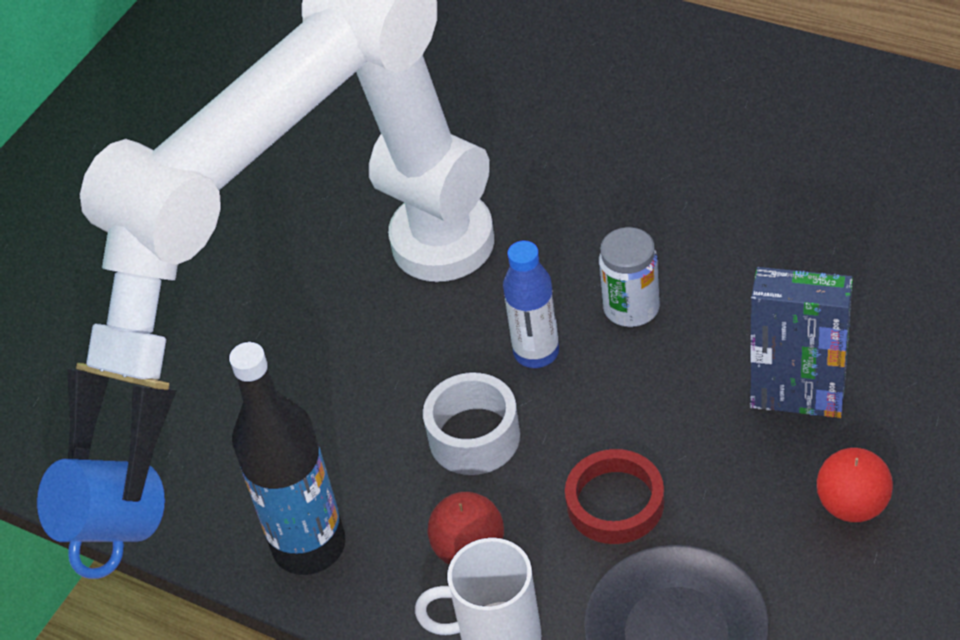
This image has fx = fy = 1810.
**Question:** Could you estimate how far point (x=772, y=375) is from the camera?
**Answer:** 6.0 feet

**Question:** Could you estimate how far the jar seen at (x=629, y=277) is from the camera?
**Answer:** 6.2 feet

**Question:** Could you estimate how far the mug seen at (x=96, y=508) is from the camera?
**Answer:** 5.5 feet

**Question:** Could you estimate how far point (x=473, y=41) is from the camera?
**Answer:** 7.5 feet

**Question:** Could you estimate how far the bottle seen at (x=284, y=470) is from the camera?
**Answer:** 5.5 feet

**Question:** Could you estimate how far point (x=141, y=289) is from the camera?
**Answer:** 5.6 feet

